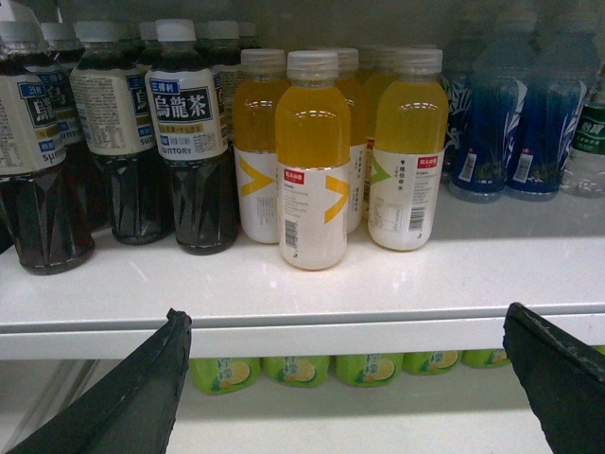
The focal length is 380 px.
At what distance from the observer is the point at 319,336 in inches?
11.78

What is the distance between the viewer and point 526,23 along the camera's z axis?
40.4cm

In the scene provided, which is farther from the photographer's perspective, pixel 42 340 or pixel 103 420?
pixel 42 340

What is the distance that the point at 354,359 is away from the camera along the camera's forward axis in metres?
0.518

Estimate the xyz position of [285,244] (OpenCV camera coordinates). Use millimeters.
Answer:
(-23, 7, 343)

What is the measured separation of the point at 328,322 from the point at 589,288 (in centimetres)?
23.3

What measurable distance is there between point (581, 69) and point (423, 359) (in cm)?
40.8

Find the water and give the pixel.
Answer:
(588, 142)

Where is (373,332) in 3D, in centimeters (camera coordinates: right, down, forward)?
(5.0, 7.6, 30.0)

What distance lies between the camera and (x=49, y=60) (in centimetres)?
34.7

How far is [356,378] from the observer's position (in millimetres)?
527

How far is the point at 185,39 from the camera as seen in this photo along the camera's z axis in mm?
298

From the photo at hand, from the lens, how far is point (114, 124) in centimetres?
32.9

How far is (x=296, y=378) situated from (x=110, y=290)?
293 mm

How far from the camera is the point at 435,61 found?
309mm

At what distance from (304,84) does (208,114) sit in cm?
8.8

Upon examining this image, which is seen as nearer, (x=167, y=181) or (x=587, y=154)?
(x=167, y=181)

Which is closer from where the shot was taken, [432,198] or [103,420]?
[103,420]
